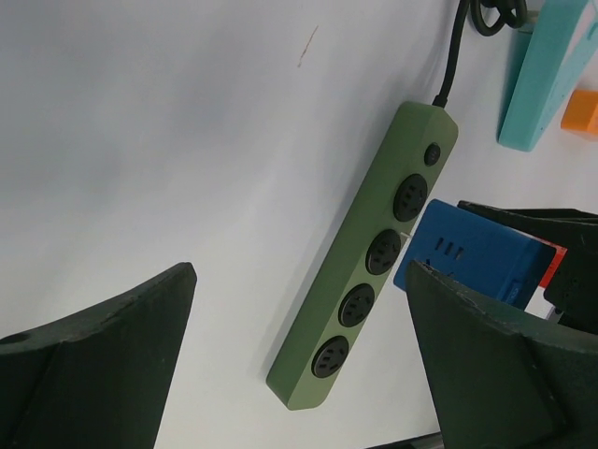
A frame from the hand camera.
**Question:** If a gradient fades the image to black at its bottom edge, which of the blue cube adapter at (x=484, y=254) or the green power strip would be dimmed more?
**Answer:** The blue cube adapter

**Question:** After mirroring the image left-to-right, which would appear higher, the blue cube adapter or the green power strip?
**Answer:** The green power strip

